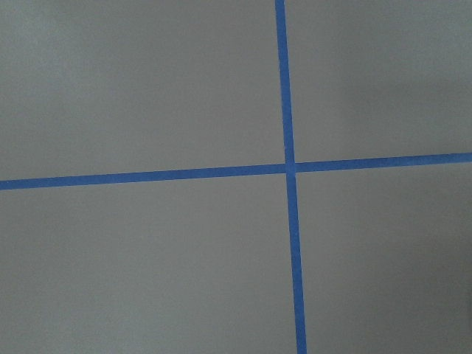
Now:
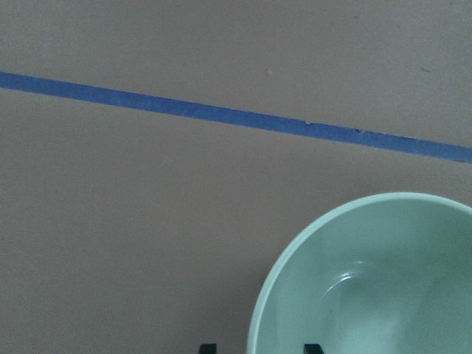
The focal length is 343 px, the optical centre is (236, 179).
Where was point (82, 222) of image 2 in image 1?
[405, 235]
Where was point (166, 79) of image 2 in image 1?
[428, 143]
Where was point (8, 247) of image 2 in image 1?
[370, 257]
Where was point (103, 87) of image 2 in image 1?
[393, 157]
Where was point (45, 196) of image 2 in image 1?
[380, 226]
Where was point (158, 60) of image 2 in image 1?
[420, 133]
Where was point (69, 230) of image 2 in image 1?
[399, 241]
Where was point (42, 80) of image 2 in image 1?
[356, 161]
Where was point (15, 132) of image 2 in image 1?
[352, 194]
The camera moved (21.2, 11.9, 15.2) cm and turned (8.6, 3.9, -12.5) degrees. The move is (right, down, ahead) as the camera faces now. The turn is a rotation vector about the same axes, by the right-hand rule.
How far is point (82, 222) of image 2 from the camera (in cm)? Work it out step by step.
Same point in image 1: (405, 235)
Lens distortion: small
Without the rotation = (405, 235) rotated by (-8.6, -3.9, 12.5) degrees = (362, 321)
Disparity in x = 362 - 82 = 280 px
Pixels from centre = 362 - 236 = 126 px
Depth = (focal length × move right - pixels from centre × move ahead) / disparity = (343 × 21.2 - 126 × 15.2) / 280 = (7271.6 - 1915.2) / 280 = 5356.4 / 280 = 19.1 cm
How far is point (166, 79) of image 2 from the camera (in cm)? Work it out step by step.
Same point in image 1: (428, 143)
Lens distortion: small
Without the rotation = (428, 143) rotated by (-8.6, -3.9, 12.5) degrees = (397, 233)
Disparity in x = 397 - 166 = 231 px
Pixels from centre = 397 - 236 = 161 px
Depth = (focal length × move right - pixels from centre × move ahead) / disparity = (343 × 21.2 - 161 × 15.2) / 231 = (7271.6 - 2447.2) / 231 = 4824.4 / 231 = 20.9 cm
